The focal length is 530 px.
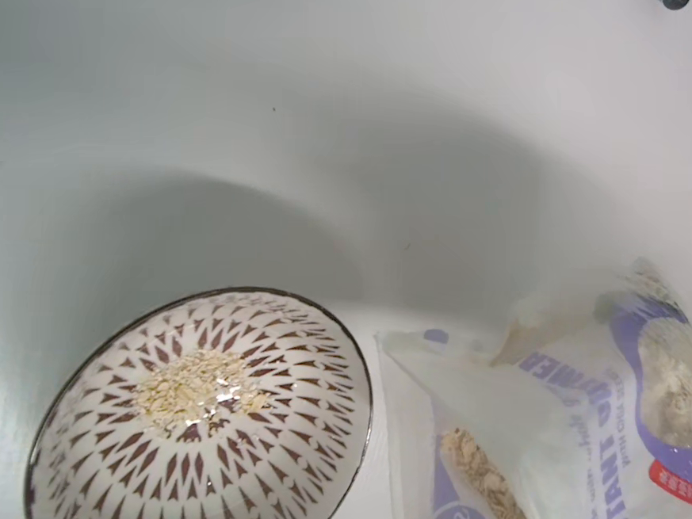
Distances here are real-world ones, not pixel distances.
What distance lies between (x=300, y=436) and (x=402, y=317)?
0.088 m

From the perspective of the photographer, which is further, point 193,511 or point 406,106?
point 406,106

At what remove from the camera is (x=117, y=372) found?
0.219 metres

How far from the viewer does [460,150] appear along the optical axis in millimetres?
304

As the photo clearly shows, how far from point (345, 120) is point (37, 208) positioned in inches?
4.86

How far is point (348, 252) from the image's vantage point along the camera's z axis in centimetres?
28.0

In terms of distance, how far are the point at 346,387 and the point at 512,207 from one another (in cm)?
16.7

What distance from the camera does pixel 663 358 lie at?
0.581 ft

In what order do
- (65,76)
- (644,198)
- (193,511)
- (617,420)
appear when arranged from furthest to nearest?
(644,198) > (193,511) > (65,76) > (617,420)

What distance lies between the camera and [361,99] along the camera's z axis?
0.882 ft

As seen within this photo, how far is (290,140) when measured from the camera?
25.6cm

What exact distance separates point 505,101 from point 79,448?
260mm

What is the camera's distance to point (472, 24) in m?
0.292

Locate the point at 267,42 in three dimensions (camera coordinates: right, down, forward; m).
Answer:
(-0.029, -0.085, 0.243)

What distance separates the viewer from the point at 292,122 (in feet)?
0.835

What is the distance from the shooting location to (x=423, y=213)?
0.299m

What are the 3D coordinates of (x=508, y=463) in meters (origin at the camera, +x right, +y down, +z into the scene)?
(0.042, 0.050, 0.131)

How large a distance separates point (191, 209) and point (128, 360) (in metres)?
0.060

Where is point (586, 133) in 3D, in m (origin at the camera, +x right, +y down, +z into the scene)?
(0.173, -0.086, 0.358)

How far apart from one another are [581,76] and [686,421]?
0.823 feet

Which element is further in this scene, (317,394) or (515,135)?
(515,135)

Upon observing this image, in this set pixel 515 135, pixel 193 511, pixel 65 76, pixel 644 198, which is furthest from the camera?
pixel 644 198
